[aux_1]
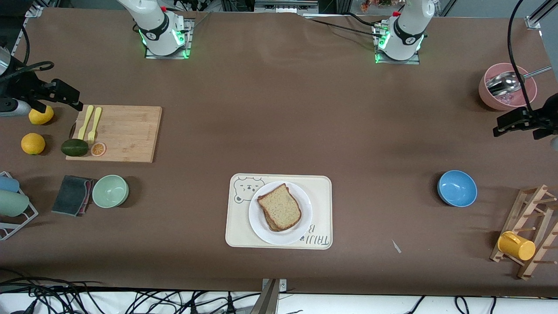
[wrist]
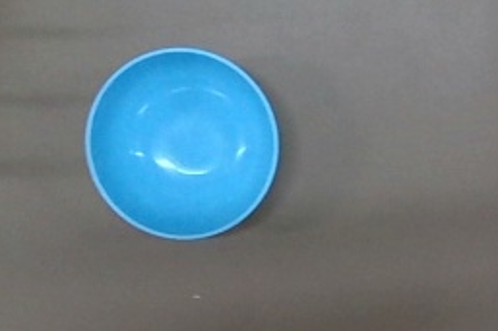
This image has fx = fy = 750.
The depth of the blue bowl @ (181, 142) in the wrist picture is 56.2 cm.
